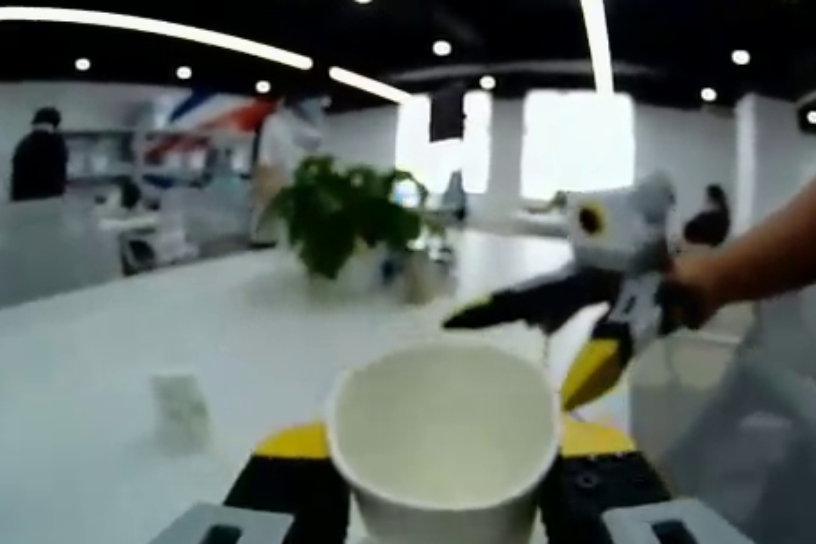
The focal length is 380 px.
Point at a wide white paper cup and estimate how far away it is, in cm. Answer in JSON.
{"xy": [453, 541], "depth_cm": 7.5}
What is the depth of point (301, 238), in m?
0.781
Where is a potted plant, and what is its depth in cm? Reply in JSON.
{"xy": [342, 213], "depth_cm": 71.4}
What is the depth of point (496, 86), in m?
5.468
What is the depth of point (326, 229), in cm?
72.7
